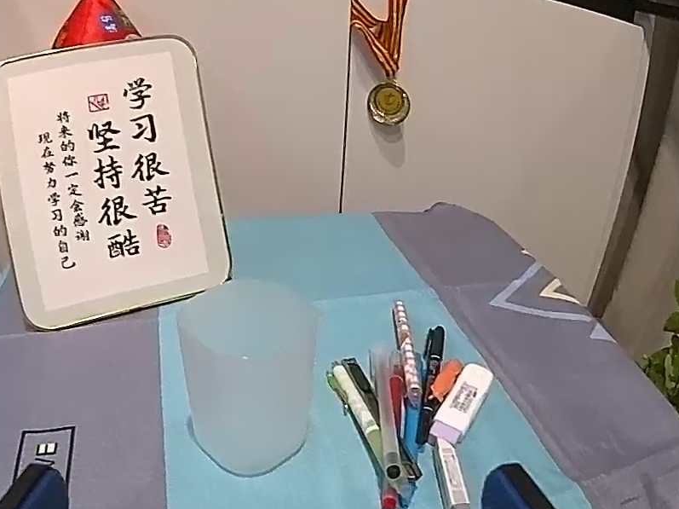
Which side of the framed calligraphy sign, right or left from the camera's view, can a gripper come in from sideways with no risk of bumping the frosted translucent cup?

Left.

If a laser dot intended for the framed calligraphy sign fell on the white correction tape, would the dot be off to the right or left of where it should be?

Right.

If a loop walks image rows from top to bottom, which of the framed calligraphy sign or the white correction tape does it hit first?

The framed calligraphy sign.

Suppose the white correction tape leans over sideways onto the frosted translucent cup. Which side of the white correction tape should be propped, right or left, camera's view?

Left.

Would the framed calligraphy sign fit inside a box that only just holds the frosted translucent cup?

No.

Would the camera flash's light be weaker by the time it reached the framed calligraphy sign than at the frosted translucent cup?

Yes.

